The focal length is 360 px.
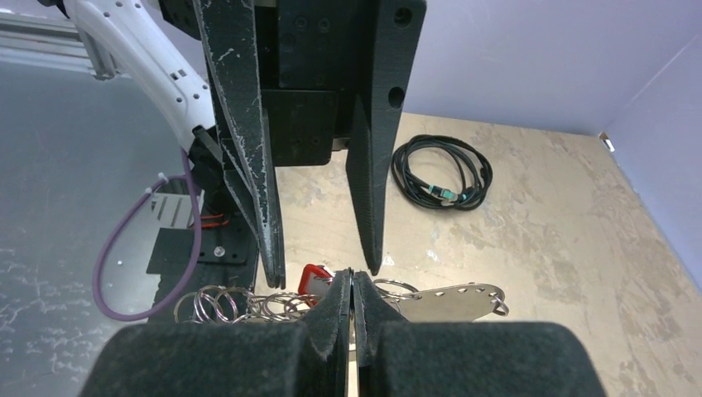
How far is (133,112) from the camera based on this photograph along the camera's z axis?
58.5 centimetres

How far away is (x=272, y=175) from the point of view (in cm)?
15.2

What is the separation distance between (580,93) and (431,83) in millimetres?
326

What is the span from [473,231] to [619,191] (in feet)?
1.20

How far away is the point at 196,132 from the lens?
0.39m

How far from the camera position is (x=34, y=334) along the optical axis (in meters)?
0.38

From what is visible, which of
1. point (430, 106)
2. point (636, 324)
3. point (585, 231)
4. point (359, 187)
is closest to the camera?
point (359, 187)

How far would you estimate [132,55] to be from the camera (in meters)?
0.38

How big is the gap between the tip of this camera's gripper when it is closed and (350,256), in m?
0.36

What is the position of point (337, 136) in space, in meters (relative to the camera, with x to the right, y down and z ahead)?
(-0.011, -0.038, 0.202)

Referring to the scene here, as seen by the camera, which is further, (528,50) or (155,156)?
(528,50)

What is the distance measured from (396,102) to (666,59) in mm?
825

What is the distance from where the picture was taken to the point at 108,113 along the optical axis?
0.57 m

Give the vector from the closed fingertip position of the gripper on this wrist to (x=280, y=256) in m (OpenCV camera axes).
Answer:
(-0.031, -0.003, 0.005)

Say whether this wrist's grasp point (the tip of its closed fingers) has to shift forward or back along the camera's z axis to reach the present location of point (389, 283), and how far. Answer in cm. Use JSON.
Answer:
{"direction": "forward", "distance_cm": 33.0}

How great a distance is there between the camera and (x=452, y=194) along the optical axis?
548 mm

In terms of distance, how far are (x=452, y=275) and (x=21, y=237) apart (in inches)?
21.86

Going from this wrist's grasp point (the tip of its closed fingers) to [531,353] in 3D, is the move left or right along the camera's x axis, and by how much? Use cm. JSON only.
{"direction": "right", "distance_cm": 1.8}

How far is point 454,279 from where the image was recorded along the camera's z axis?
515 mm

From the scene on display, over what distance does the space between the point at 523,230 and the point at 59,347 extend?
0.64 metres

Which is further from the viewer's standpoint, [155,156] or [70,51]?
[70,51]

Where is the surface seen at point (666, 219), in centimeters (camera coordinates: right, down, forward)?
(58.3, 3.1, 66.9)

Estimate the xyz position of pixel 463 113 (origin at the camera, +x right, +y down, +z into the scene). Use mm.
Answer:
(229, -193, 772)

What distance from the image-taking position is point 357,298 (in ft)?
0.34

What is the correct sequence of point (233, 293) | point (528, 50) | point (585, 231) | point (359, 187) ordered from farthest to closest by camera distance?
point (528, 50)
point (585, 231)
point (233, 293)
point (359, 187)

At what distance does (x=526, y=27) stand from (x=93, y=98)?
75.1cm

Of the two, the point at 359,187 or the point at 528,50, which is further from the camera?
the point at 528,50
